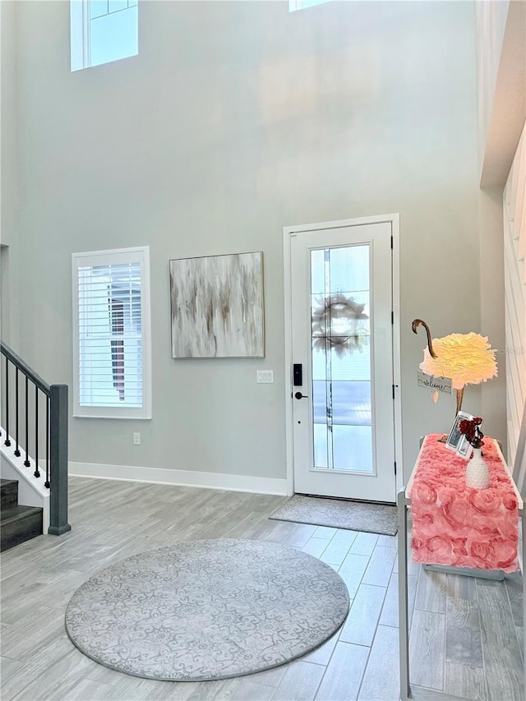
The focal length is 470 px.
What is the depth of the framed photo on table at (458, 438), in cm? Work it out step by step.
Edges: (471, 415), (456, 453)
Actual size ≈ 19.7 cm
Size in pixels = √((471 - 456)² + (453 - 415)²) = 41 px
Distance from the camera = focal length × actual size / size in pixels = 470 × 19.7 / 41 = 225.8 cm
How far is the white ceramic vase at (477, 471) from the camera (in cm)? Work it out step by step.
Edges: (477, 448), (477, 489)
Actual size ≈ 15.3 cm
Size in pixels = 489 - 448 = 41 px
Distance from the camera = focal length × actual size / size in pixels = 470 × 15.3 / 41 = 175.4 cm
